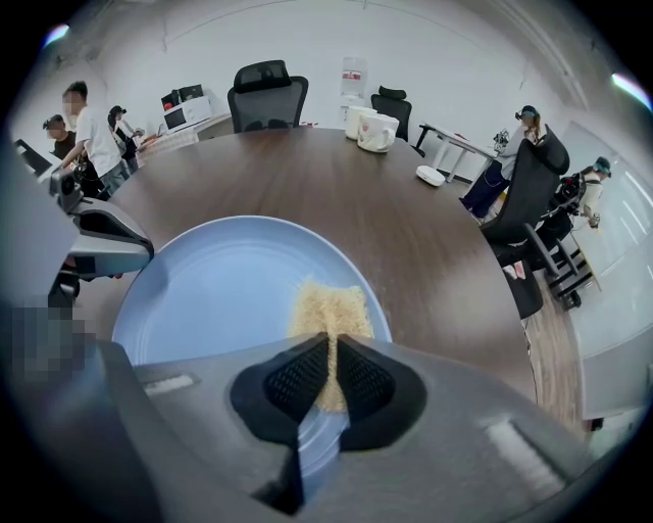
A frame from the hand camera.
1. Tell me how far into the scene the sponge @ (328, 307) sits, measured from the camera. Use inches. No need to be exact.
5 inches.
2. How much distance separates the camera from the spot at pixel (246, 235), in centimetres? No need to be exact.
15 centimetres.
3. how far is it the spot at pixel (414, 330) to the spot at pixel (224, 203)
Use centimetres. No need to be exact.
30 centimetres.
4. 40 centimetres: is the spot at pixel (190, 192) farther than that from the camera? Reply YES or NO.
NO.
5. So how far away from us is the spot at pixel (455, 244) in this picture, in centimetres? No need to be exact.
19 centimetres.
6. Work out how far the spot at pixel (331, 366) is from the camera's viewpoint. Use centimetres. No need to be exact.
10 centimetres.
